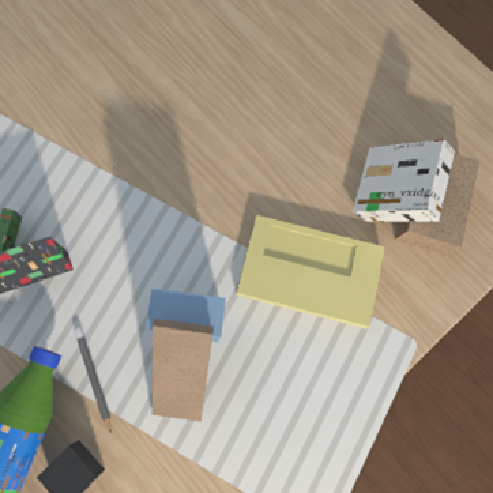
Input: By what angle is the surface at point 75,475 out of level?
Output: 0 degrees
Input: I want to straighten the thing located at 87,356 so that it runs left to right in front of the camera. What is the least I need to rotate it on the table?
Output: 68 degrees
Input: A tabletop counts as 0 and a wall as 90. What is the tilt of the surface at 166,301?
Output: 0 degrees
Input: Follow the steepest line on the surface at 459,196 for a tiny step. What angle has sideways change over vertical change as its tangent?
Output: 90 degrees
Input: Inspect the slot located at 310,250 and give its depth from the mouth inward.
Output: 0.6 cm
